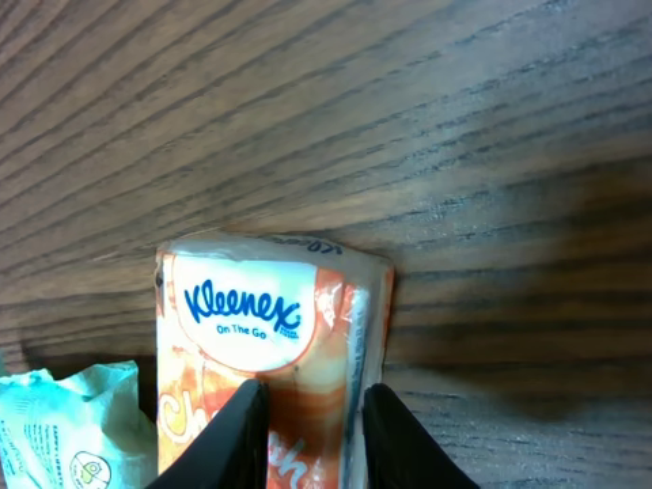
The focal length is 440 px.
Query: distance from the point at (501, 86) to the pack at (253, 306)? (Unit: cm) Leave out the unit.
Result: 6.8
Query: Tell me the distance between the camera and the pack at (253, 306). (Unit: cm) Leave out the unit.
Result: 9.5
Query: Looking at this photo, what's the depth of the point at (522, 136)? (Unit: cm) Leave out the unit.
Result: 8.9
Query: From where this photo was taken, how far away is the point at (501, 86)? (Unit: cm) Leave out the unit.
Result: 8.9
Query: Depth check: is the point at (52, 470) in front of the point at (501, 300) from the camera's point of view? True or false?
Result: False
Query: The point at (184, 156) is it farther from camera than the point at (113, 360)? True or false?
Result: False
Query: Depth reading at the point at (357, 53)? (Unit: cm) Leave out the unit.
Result: 9.9
